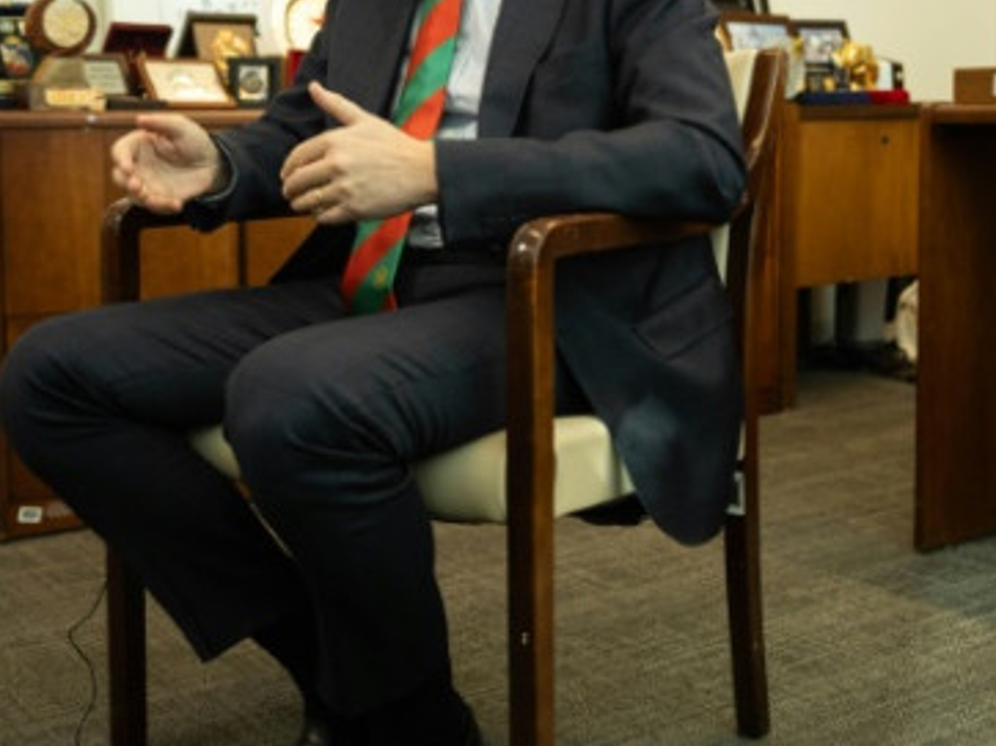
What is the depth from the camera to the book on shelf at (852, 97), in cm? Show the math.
Edges: (794, 98), (909, 97)
True size parallel to the image plane ≈ 30.1 cm
Size in the image = √((909 − 794)² + (98 − 97)²) = 115 px
Focal length ≈ 1520 px
Distance from the camera = focal length × true size / size in the image = 1520 × 30.1 / 115 = 397.8 cm
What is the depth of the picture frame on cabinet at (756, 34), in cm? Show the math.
Edges: (720, 33), (793, 31)
True size parallel to the image plane ≈ 19.3 cm
Size in the image = √((793 − 720)² + (33 − 31)²) = 73 px
Distance from the camera = focal length × true size / size in the image = 1520 × 19.3 / 73 = 401.9 cm
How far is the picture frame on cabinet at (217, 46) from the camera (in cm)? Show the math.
Edges: (176, 43), (258, 43)
True size parallel to the image plane ≈ 17.4 cm
Size in the image = 258 − 176 = 82 px
Distance from the camera = focal length × true size / size in the image = 1520 × 17.4 / 82 = 322.5 cm
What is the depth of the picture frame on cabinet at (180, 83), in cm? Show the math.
Edges: (142, 83), (224, 83)
True size parallel to the image plane ≈ 16.5 cm
Size in the image = 224 − 142 = 82 px
Distance from the camera = focal length × true size / size in the image = 1520 × 16.5 / 82 = 305.9 cm
